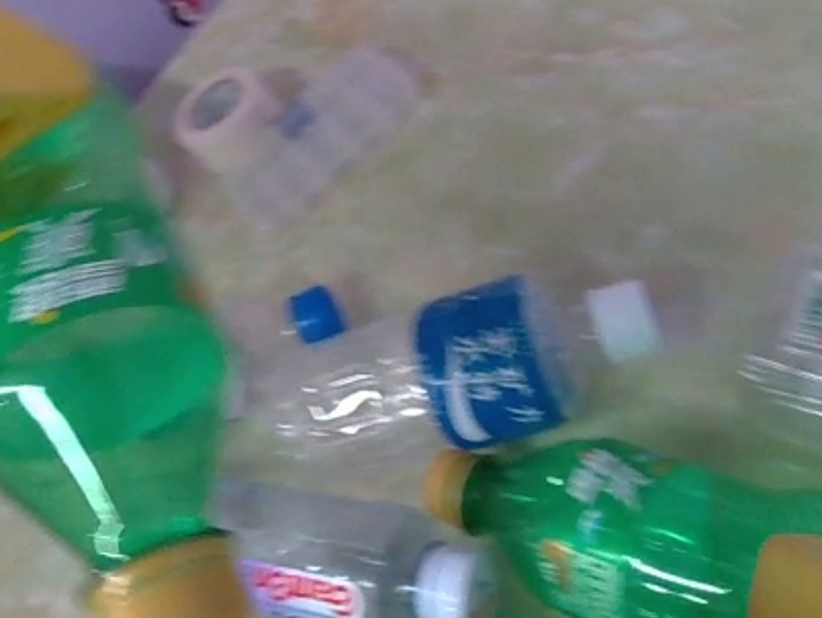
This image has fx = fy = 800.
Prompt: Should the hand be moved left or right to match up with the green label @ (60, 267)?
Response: left

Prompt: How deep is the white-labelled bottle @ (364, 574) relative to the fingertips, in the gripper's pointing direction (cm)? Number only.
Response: 15.0

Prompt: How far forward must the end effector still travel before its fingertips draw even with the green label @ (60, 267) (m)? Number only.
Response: 0.083

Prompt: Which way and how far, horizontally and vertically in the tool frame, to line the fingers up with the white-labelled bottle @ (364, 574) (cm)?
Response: 0.8 right, 15.0 down

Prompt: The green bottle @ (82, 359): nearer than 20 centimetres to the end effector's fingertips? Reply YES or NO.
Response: YES

